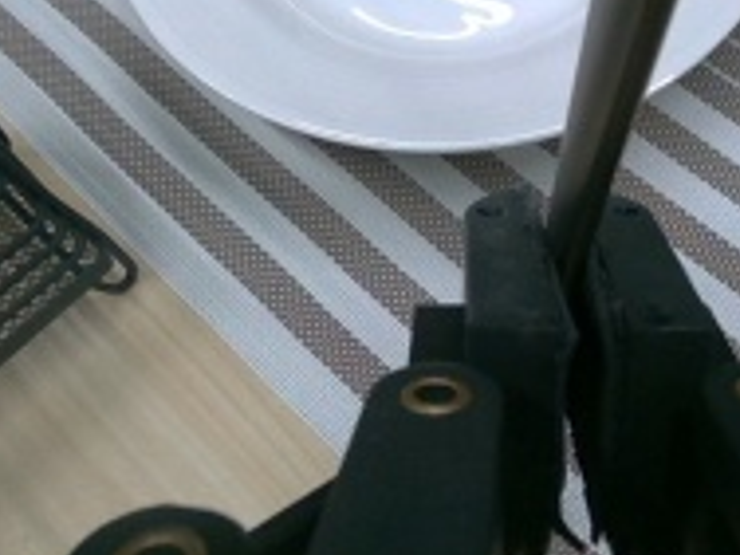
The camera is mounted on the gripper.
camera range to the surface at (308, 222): 257 millimeters
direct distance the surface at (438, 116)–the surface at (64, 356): 125 millimeters
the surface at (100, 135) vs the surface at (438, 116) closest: the surface at (438, 116)
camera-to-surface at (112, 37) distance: 290 millimeters
